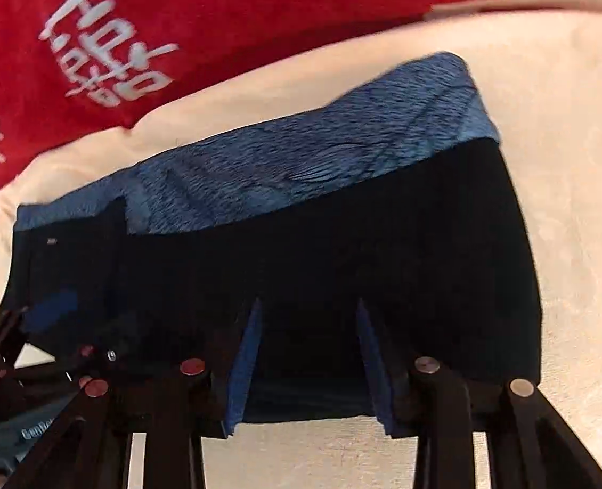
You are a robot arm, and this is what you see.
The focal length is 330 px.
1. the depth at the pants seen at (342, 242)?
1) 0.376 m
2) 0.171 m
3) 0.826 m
2
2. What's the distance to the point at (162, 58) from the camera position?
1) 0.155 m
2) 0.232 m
2
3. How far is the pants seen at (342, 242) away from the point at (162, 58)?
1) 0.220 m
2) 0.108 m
1
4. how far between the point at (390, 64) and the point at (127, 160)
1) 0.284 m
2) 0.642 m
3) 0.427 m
1
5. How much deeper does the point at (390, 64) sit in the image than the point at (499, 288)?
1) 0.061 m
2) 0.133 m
1
